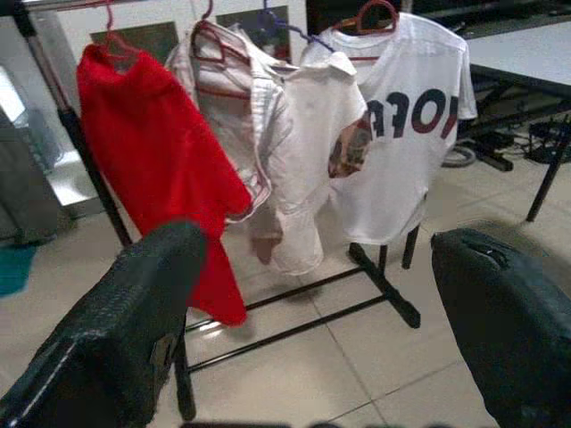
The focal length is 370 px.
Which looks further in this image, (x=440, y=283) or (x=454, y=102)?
(x=454, y=102)

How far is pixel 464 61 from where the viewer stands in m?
0.674

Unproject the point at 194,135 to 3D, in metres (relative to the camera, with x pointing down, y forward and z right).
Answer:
(-0.117, 0.527, -0.139)

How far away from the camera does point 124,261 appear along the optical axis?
0.075m

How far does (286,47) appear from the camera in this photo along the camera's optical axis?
1.174 metres

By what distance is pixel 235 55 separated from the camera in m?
0.593

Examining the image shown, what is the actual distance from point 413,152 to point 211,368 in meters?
0.750

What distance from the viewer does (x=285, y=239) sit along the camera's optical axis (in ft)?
2.368

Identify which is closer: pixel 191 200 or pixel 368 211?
pixel 191 200

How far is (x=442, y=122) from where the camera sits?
2.425ft

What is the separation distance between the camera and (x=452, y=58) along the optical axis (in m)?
0.674

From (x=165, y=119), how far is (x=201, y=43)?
173 millimetres

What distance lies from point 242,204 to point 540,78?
533mm

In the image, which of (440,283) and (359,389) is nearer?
(440,283)

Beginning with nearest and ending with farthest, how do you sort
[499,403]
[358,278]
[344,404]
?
[499,403] → [344,404] → [358,278]

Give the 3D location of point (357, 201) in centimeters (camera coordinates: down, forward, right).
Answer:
(-3.2, 91.0, 16.8)

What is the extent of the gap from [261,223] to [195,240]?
0.622m

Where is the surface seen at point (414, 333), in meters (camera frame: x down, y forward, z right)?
(0.328, 0.996, 0.341)

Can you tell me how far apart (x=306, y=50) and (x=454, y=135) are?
0.356 meters

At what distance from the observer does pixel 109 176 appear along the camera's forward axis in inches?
29.02

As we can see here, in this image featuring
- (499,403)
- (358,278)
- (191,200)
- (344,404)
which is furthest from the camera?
(358,278)

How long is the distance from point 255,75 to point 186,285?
0.521 meters

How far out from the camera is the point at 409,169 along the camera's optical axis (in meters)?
0.815
